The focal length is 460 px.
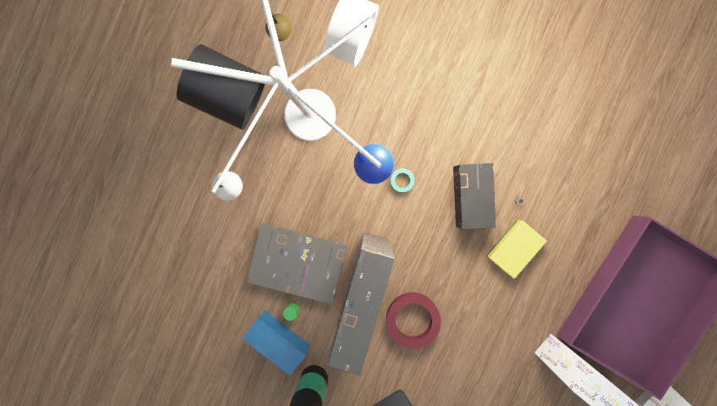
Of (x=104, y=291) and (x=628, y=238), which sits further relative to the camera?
(x=104, y=291)

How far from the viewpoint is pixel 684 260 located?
95.6cm

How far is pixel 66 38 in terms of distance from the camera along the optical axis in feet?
3.22

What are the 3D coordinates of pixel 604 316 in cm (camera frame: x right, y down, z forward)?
(51.9, 23.9, 96.5)

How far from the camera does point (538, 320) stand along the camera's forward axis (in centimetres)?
97.2

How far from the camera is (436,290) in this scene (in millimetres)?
976

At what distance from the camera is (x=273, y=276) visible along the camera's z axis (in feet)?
3.16

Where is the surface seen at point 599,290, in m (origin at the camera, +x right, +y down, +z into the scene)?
(0.483, 0.175, 0.917)

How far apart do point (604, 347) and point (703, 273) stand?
0.841 ft

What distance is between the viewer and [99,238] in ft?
3.26

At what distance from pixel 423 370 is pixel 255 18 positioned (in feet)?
2.72

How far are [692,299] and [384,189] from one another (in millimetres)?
682

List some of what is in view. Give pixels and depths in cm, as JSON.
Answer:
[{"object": "mug", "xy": [219, 89], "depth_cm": 65.1}, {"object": "bin", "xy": [646, 305], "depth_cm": 96.1}, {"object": "ball", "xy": [281, 27], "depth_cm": 73.6}]

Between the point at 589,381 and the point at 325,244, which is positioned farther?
the point at 325,244

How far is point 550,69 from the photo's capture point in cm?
95.5

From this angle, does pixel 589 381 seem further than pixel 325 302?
No

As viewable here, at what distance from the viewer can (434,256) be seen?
3.194 ft

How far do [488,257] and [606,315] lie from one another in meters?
0.28
